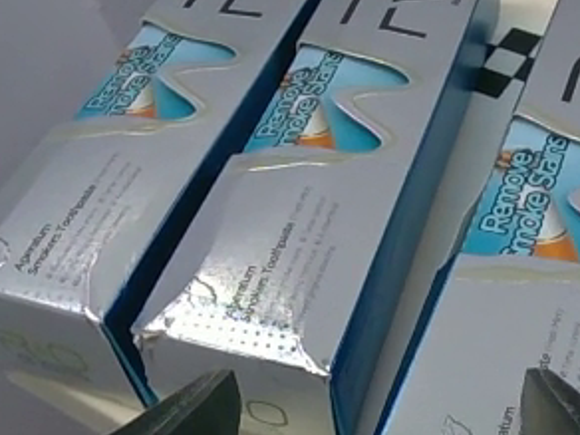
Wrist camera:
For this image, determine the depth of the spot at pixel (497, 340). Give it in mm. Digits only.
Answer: 156
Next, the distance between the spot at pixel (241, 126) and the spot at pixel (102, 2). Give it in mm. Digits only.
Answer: 327
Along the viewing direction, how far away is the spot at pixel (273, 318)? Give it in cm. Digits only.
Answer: 16.6
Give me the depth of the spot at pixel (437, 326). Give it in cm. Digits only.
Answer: 16.0
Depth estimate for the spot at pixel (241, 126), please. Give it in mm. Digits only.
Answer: 215
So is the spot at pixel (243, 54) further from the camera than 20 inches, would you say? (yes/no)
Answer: No
